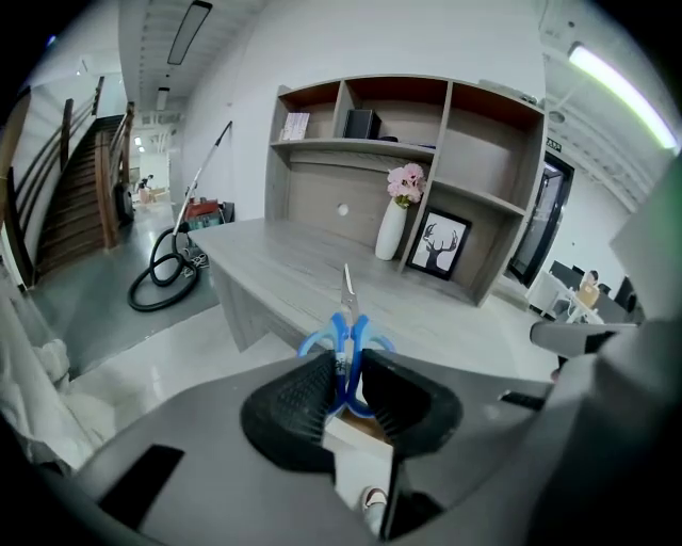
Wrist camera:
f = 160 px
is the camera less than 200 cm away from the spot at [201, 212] Yes
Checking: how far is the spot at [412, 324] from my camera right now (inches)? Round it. 11 in
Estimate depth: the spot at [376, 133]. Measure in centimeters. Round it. 43 cm
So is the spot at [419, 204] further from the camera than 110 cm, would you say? No
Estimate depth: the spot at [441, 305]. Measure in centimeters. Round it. 35 cm
